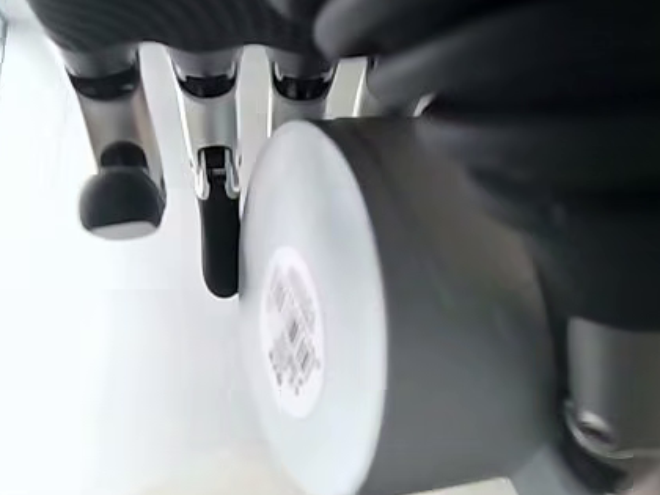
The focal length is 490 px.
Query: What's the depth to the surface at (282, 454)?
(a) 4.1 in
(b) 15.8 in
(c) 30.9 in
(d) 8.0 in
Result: a
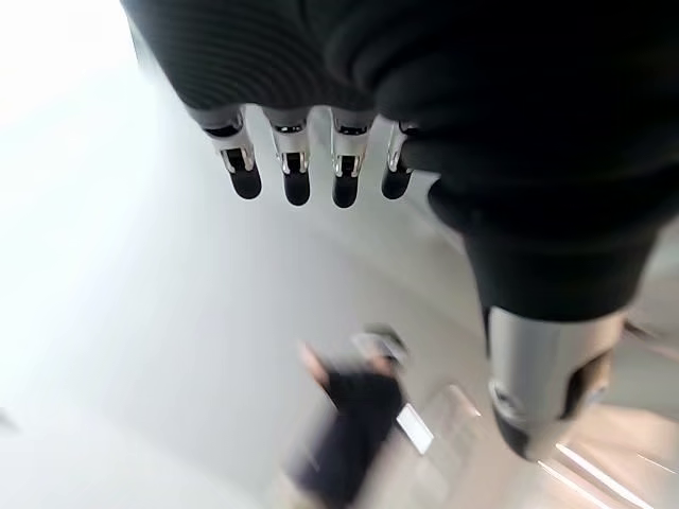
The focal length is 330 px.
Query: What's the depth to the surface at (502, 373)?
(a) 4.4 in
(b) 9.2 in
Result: a
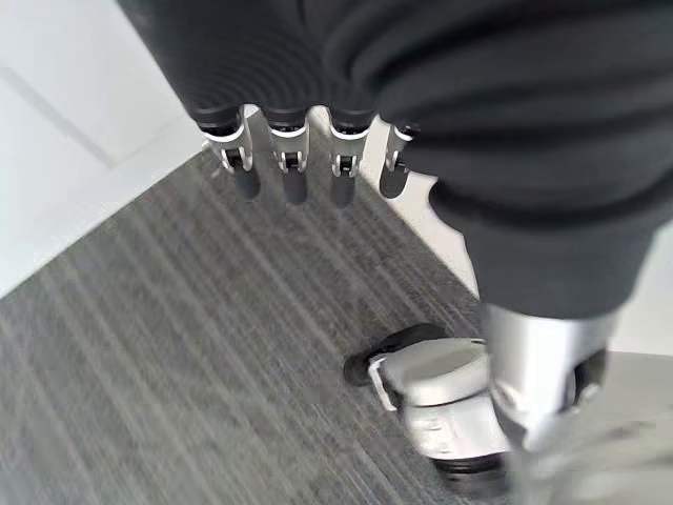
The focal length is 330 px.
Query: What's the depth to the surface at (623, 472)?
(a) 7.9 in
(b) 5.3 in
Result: b
